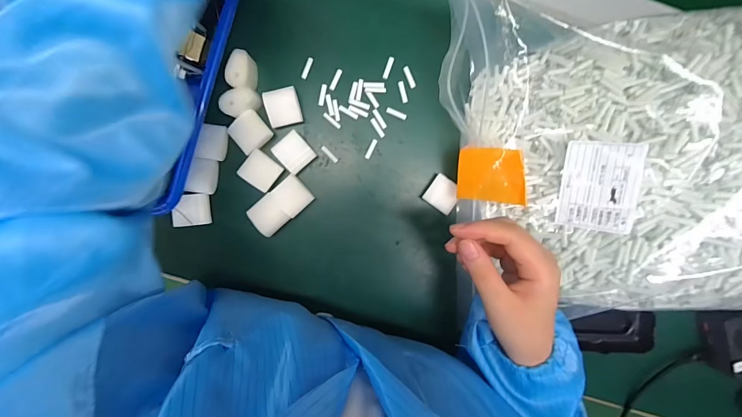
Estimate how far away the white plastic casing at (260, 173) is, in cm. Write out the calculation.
Edge pixels: (245, 159), (274, 182)
True span ≈ 4.0 cm
Apparent span = √((274 - 245)² + (182 - 159)²) = 37 px
Focal length ≈ 340 px
Distance = focal length · true span / apparent span = 340 · 4.0 / 37 = 36.8 cm
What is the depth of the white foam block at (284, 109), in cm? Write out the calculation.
Edge pixels: (277, 89), (286, 125)
True span ≈ 4.0 cm
Apparent span = √((286 - 277)² + (125 - 89)²) = 37 px
Distance = focal length · true span / apparent span = 340 · 4.0 / 37 = 36.8 cm
